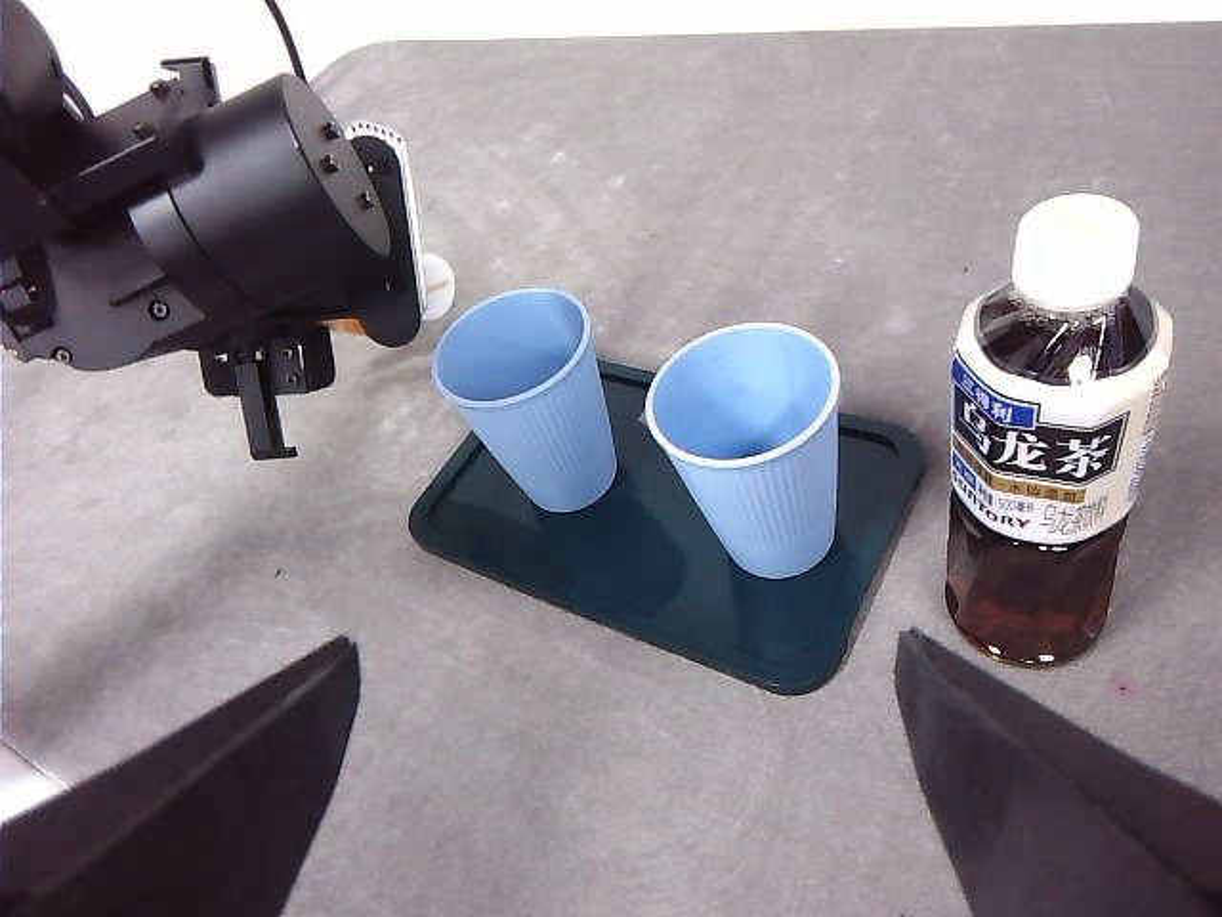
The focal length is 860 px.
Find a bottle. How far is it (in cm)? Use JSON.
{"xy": [1062, 352], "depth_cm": 25.1}
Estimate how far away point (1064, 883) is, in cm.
8.3
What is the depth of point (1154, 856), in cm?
7.0
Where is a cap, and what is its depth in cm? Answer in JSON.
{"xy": [1075, 243], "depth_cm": 23.6}
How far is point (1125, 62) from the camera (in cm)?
62.0
